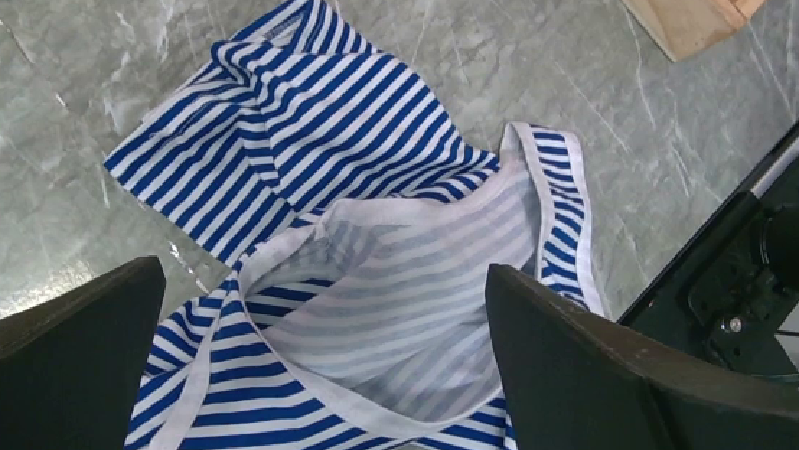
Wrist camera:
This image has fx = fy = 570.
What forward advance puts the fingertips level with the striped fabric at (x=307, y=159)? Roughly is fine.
Roughly 12 cm ahead of the tips.
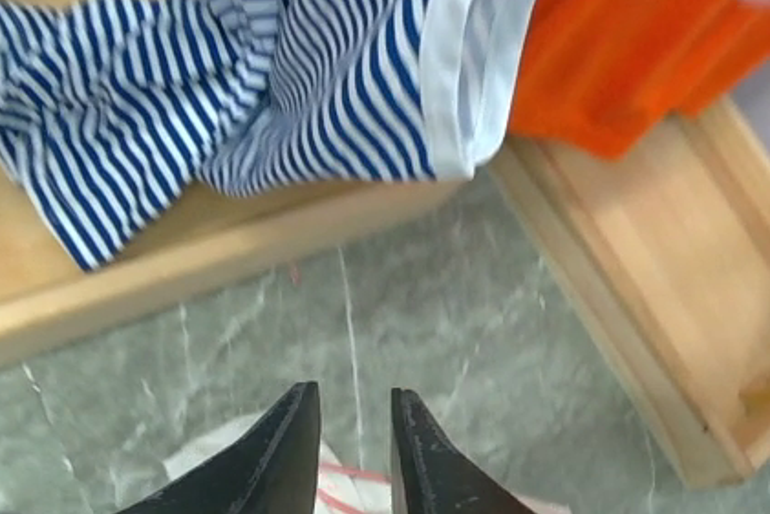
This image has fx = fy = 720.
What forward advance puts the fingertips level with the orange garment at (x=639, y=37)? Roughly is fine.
Roughly 24 cm ahead of the tips.
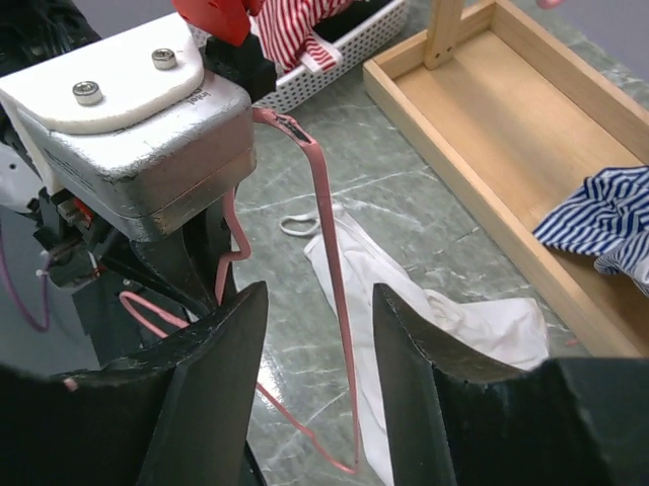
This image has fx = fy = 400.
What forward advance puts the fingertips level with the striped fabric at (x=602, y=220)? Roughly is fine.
Roughly 23 cm ahead of the tips.
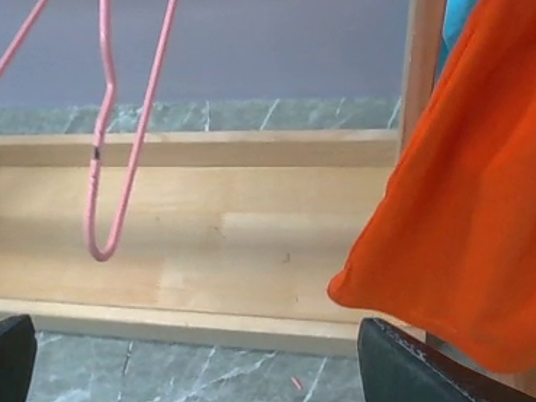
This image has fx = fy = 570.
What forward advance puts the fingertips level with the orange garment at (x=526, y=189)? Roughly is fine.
Roughly 11 cm ahead of the tips.
